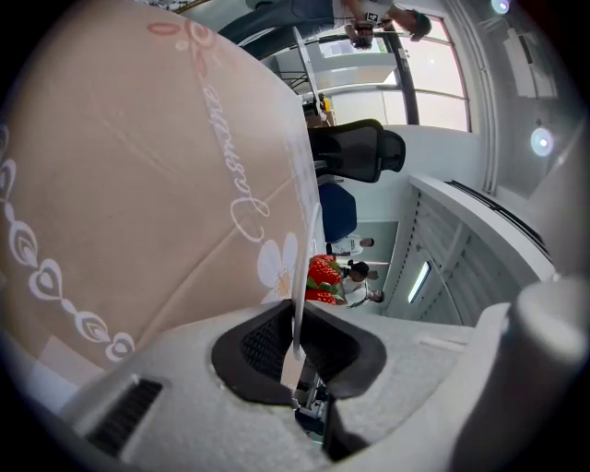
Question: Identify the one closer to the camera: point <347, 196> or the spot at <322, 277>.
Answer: The spot at <322, 277>

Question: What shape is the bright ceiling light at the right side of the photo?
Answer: Round

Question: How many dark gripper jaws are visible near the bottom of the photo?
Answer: Two jaws

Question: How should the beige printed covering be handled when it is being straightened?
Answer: Smooth it gently without snagging

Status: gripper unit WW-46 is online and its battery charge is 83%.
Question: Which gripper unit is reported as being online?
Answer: Unit WW-46

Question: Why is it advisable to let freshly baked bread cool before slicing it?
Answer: Cooling allows the crumb to set, so the bread slices cleanly without becoming gummy.

